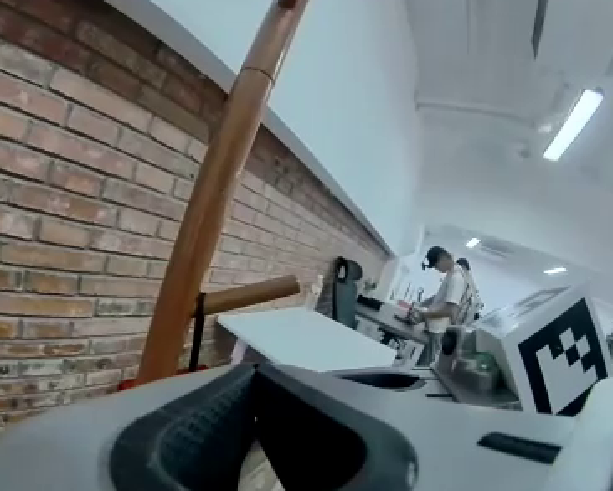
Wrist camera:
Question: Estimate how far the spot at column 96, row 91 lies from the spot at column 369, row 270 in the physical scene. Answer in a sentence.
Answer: I'd say 293.4 centimetres.

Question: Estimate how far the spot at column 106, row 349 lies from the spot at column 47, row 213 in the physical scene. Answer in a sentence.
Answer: I'd say 40.4 centimetres.

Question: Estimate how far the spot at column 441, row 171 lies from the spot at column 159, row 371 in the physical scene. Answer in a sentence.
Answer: I'd say 411.8 centimetres.

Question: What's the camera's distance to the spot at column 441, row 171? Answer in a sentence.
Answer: It's roughly 352.8 centimetres from the lens.

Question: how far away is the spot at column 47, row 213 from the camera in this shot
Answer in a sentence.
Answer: The camera is 33.7 centimetres from the spot at column 47, row 213.

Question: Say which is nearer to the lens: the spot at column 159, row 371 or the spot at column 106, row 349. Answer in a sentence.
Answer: The spot at column 159, row 371 sits closer.

